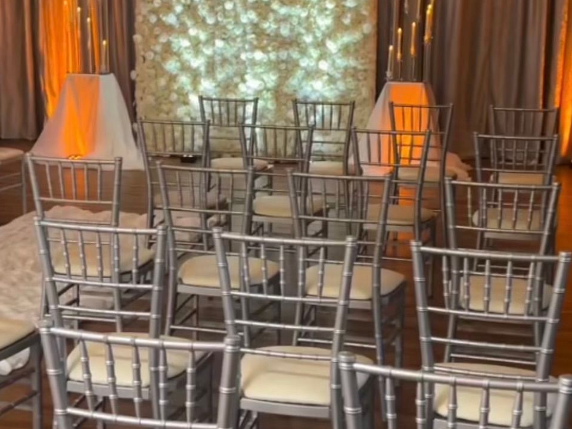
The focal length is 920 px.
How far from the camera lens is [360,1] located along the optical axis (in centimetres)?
833

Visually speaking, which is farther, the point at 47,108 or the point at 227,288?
the point at 47,108

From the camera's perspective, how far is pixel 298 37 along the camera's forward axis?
337 inches

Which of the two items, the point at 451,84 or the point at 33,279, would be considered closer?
the point at 33,279

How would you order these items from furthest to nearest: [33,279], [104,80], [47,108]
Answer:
[47,108] > [104,80] > [33,279]

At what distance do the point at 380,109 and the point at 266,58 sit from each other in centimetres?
152

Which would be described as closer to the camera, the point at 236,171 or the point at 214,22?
the point at 236,171

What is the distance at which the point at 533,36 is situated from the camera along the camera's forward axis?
346 inches

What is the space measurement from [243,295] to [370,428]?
0.61 m

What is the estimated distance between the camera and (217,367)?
3599 millimetres

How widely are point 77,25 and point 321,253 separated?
675 centimetres

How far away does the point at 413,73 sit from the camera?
8.51 meters

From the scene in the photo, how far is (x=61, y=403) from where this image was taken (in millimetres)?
1621

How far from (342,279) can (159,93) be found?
6769 millimetres

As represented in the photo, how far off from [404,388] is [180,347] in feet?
6.70

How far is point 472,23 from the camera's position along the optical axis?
895cm

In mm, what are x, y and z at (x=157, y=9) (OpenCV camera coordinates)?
(-1226, -1954, 8730)

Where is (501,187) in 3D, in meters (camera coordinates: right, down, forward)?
(0.74, -0.09, 3.18)

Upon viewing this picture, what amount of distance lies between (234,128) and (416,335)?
5.05 metres

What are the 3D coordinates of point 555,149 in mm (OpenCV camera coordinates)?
(1297, -311, 4433)

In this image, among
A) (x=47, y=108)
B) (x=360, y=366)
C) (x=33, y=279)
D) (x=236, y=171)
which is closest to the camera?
(x=360, y=366)

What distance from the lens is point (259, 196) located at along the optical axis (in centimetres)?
520

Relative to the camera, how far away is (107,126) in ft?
26.3
